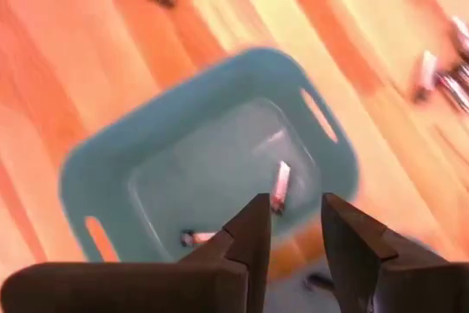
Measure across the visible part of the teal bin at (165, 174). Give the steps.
True size ~ 20.8 cm
Edge pixels: (79, 241), (328, 110)
Size in pixels = sqrt((328 - 79)**2 + (241 - 110)**2) = 281 px
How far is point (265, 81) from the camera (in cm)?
25.8
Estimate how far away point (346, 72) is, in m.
0.29
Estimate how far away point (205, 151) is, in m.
0.28
